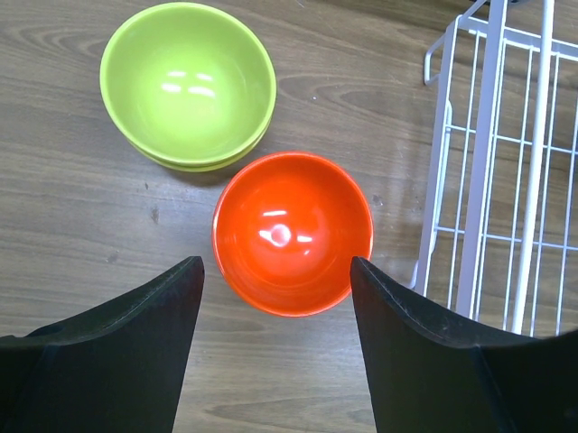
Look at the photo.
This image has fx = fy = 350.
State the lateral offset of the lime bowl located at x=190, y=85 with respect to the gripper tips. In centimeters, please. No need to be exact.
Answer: Around 7 centimeters to the left.
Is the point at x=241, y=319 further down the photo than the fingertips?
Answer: Yes.
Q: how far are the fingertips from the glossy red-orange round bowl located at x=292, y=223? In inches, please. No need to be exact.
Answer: It's 5 inches.
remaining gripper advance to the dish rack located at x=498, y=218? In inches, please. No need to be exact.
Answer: 5 inches in the pointing direction.
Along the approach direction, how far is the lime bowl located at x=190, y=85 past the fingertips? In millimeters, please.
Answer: The lime bowl located at x=190, y=85 is 164 millimeters ahead.
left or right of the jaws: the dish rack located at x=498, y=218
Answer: The answer is right.
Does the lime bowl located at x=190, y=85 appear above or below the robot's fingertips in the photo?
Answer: The lime bowl located at x=190, y=85 appears above the robot's fingertips in the photo.
